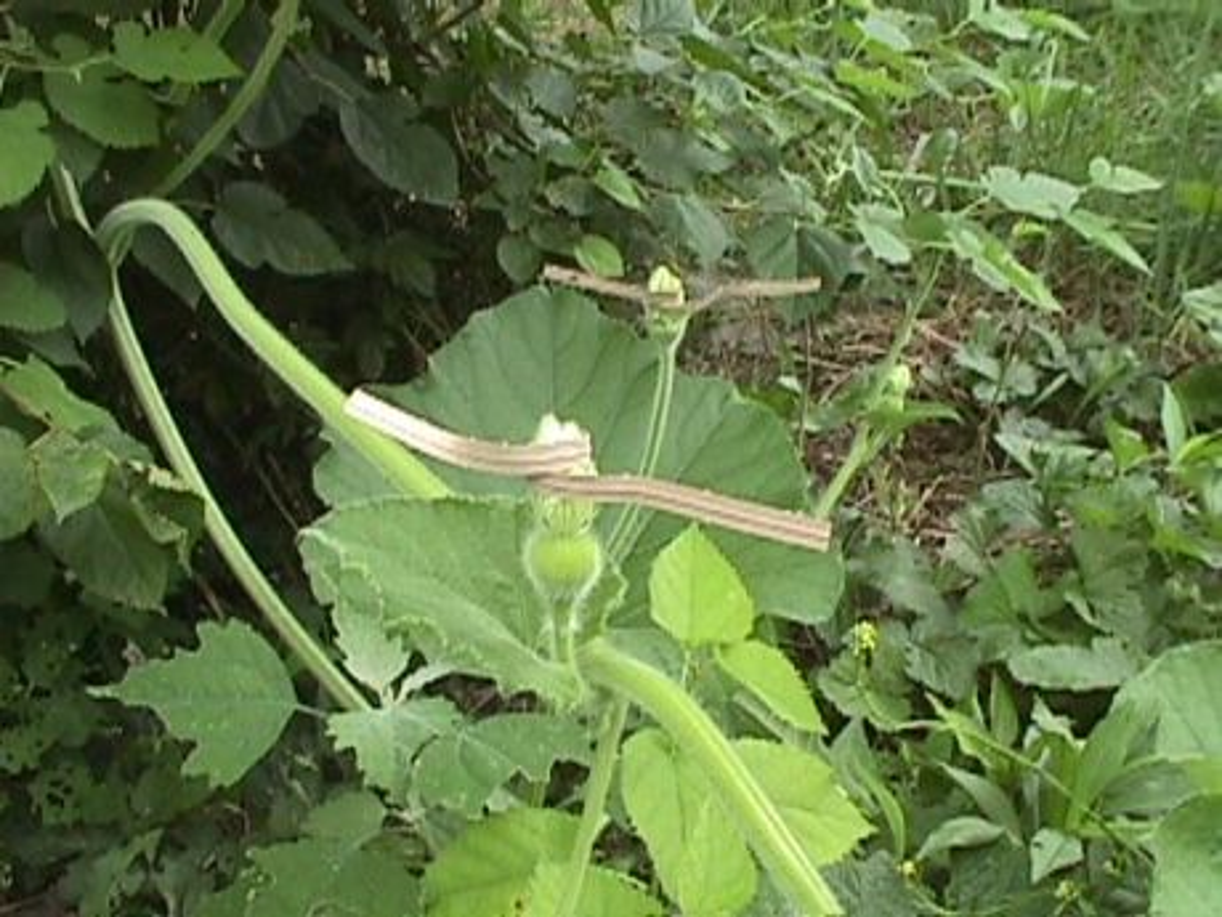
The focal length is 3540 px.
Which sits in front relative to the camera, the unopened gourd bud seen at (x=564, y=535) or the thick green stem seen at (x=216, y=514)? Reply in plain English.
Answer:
The unopened gourd bud is closer.
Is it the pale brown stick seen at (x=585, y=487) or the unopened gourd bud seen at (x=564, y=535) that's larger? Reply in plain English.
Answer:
The bigger one is the pale brown stick.
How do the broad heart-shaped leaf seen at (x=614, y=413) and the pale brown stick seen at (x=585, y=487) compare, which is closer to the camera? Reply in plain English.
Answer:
The pale brown stick is closer to the camera.
